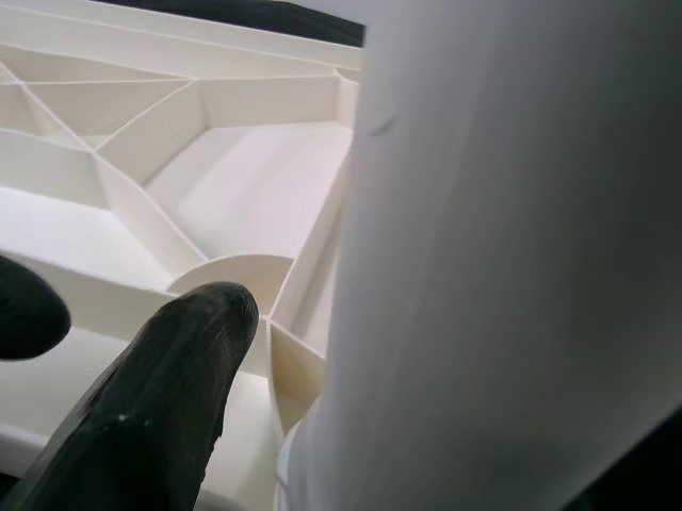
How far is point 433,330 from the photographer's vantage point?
0.199 feet

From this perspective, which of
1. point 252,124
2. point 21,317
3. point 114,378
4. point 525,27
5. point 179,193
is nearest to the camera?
point 525,27

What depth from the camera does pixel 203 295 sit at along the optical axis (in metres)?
0.082

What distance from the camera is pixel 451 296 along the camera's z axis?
0.190 ft

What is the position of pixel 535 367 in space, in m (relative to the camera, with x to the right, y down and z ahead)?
(0.028, 0.017, 0.062)

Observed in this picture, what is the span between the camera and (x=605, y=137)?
0.046 meters

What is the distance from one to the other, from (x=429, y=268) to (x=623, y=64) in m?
0.030

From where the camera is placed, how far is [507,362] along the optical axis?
0.061 meters

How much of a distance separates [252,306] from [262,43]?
1.056 feet

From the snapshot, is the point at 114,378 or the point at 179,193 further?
the point at 179,193

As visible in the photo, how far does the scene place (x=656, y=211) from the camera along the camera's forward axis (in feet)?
0.162

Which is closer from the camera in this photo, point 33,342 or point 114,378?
point 114,378

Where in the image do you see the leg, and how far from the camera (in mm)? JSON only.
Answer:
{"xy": [512, 256], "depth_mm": 54}

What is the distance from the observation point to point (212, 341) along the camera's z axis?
74 millimetres

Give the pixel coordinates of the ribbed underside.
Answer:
(246, 180)

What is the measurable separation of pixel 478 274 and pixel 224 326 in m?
0.047

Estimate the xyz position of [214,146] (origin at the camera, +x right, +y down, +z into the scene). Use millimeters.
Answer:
(-77, -63, 264)

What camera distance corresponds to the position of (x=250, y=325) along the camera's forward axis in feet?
0.296
